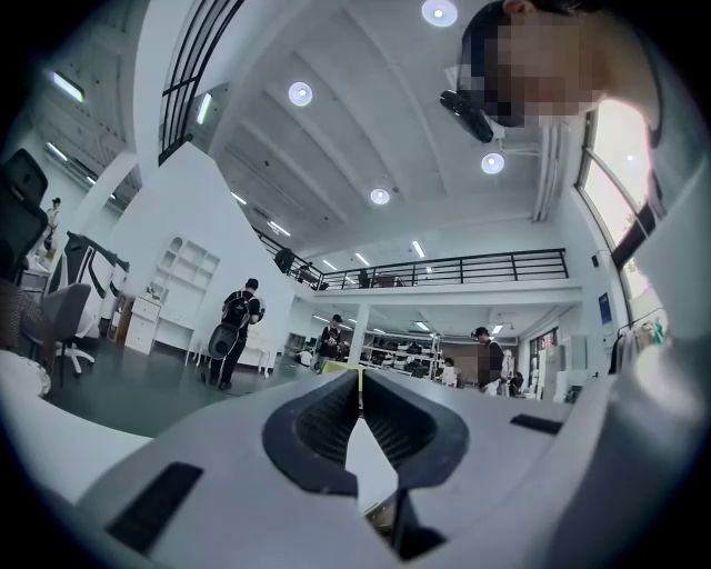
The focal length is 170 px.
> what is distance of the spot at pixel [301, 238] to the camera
330.9 in.
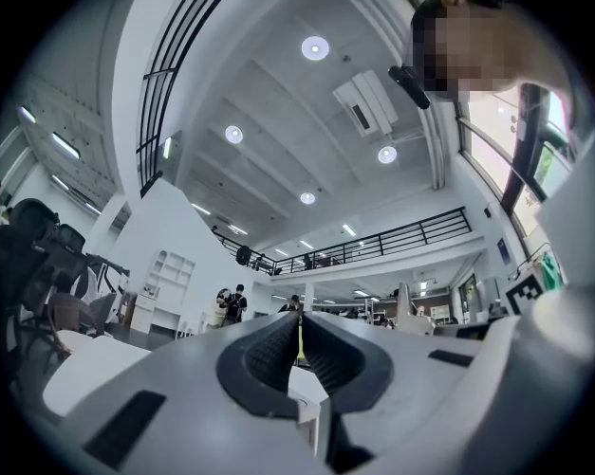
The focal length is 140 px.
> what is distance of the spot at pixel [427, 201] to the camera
173.6 in.
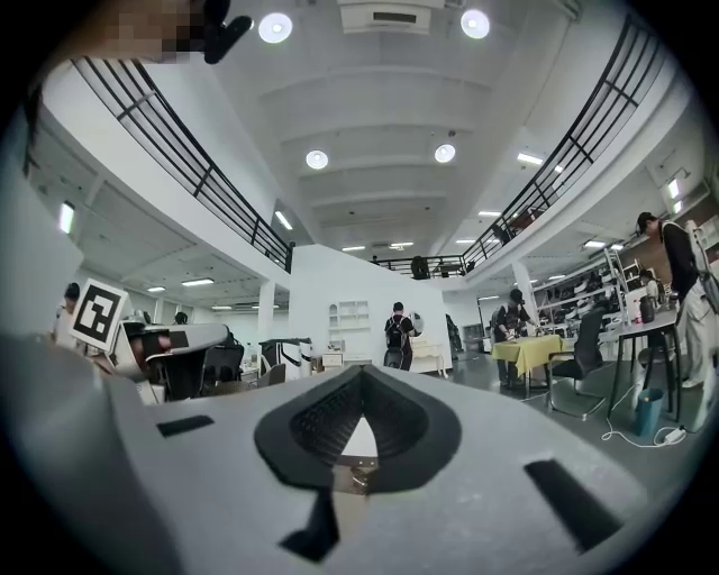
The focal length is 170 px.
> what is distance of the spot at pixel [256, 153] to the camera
118.6 in.
